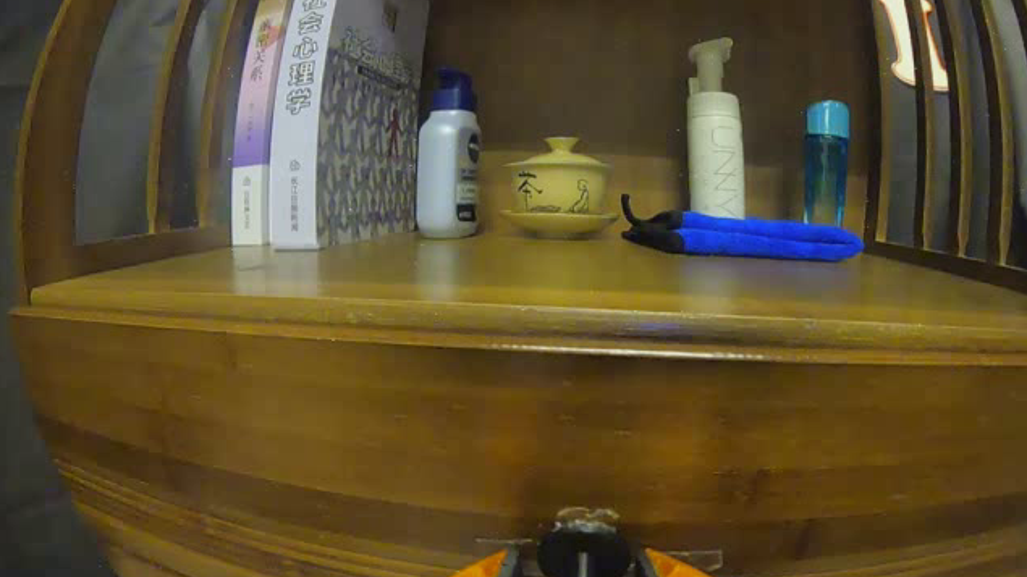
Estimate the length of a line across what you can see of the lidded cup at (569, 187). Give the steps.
Actual size ~ 6.5 cm
Endpoints: (511, 187), (605, 187)
Apparent size = 605 - 511 = 94 px
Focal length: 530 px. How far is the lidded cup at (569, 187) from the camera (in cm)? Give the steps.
Distance from the camera = focal length * actual size / apparent size = 530 * 6.5 / 94 = 36.6 cm
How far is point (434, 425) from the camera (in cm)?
14.2
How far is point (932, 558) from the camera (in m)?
0.15
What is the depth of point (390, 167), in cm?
35.7
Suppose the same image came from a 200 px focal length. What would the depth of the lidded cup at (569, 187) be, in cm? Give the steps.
Distance from the camera = focal length * actual size / apparent size = 200 * 6.5 / 94 = 13.8 cm
